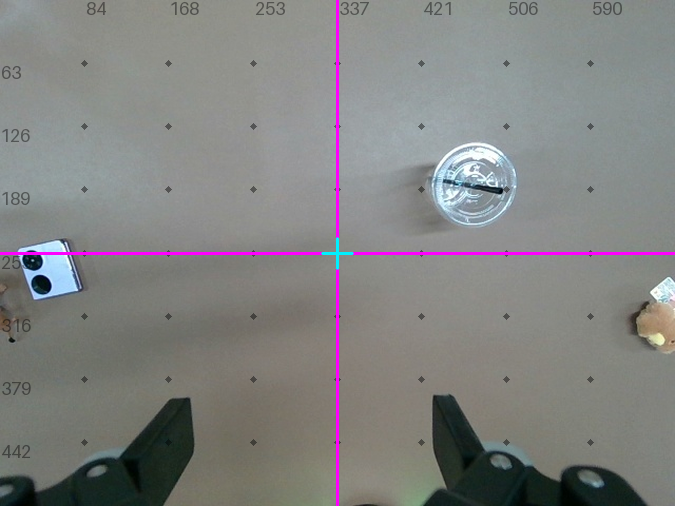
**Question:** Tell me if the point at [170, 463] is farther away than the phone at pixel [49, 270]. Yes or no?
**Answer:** no

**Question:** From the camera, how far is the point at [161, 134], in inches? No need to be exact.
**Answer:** ~24 inches

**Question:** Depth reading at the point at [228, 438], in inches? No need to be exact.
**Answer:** ~27 inches

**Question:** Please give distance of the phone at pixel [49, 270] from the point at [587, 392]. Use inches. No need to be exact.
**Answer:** ~35 inches

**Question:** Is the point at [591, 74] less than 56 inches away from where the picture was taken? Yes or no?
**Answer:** yes

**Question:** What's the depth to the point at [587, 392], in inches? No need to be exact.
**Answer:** ~26 inches

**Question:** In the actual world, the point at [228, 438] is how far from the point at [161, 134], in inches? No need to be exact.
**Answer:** ~20 inches

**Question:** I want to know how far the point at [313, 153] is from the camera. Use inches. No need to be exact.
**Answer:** ~24 inches

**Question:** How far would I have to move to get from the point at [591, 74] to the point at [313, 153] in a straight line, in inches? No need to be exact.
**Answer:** ~16 inches

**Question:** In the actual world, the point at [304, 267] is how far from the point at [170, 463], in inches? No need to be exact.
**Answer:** ~20 inches

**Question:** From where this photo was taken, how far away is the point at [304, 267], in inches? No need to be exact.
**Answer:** ~25 inches

